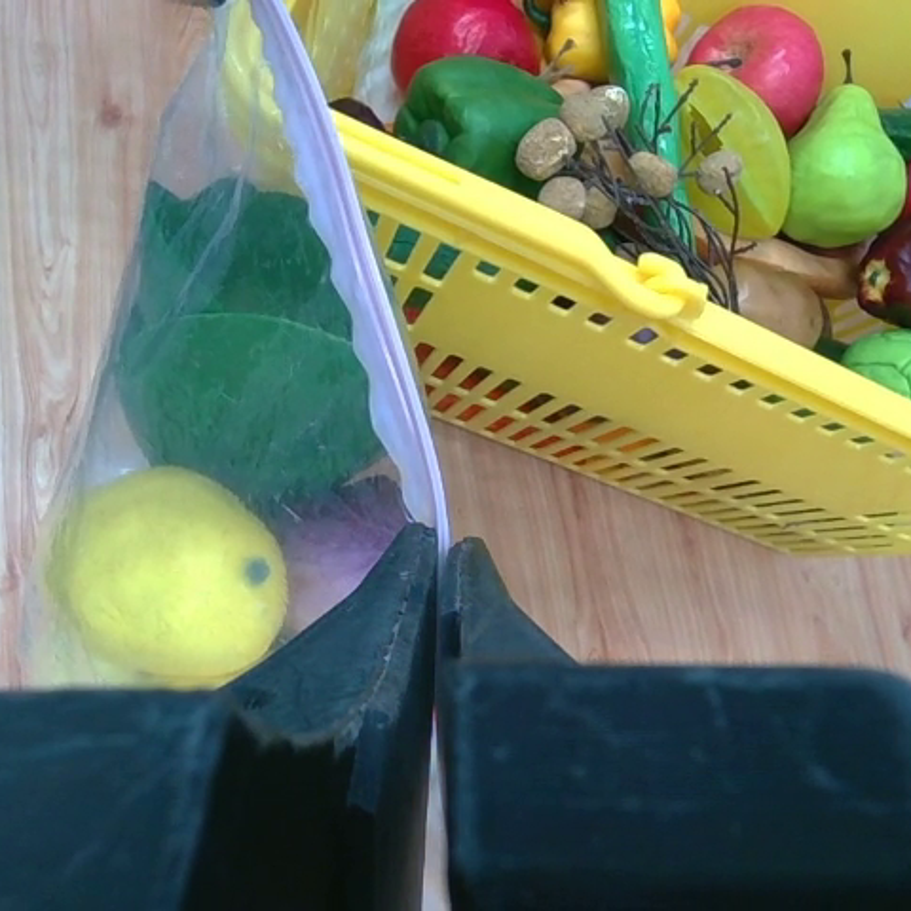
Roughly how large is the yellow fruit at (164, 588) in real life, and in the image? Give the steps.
True span ≈ 5.6 cm
Endpoints: (131, 668), (211, 480)
Span in pixels = √((211 − 131)² + (668 − 480)²) = 204 px
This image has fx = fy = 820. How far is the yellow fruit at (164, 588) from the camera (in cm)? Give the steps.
Distance = focal length × true span ÷ span in pixels = 820 × 5.6 ÷ 204 = 22.5 cm
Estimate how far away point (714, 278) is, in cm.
39.2
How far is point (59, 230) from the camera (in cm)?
42.6
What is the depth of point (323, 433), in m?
0.212
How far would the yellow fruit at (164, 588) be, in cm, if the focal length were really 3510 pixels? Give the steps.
Distance = focal length × true span ÷ span in pixels = 3510 × 5.6 ÷ 204 = 96.4 cm
